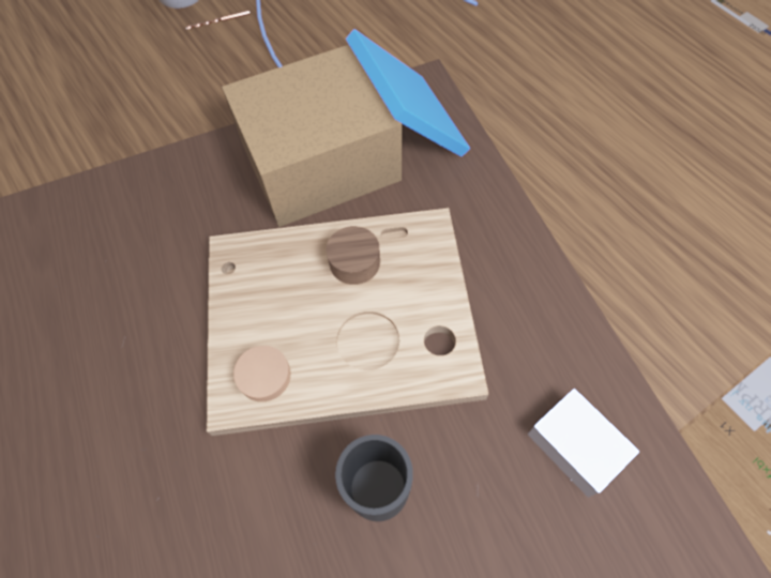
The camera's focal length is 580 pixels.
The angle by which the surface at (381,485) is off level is 0°.
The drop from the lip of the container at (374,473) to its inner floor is 4.9 centimeters.
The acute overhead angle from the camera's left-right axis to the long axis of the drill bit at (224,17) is 19°.
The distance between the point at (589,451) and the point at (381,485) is 11.2 centimeters.
